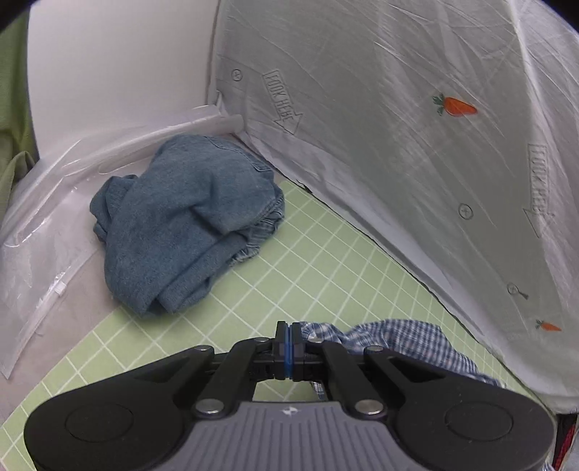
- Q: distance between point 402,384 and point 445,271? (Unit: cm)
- The real-world distance between point 402,384 and point 445,271 is approximately 49.8 centimeters.
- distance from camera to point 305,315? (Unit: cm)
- Point 305,315 appears at a camera distance of 35.7 centimeters.
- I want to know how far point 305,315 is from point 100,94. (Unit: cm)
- The segment joining point 305,315 and point 100,94 has a length of 48.3 centimeters.
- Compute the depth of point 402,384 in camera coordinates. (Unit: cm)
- Along the camera's viewing axis, point 402,384 is 6.6 centimeters out.
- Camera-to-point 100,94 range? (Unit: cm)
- Point 100,94 lies at roughly 29.2 centimeters from the camera.
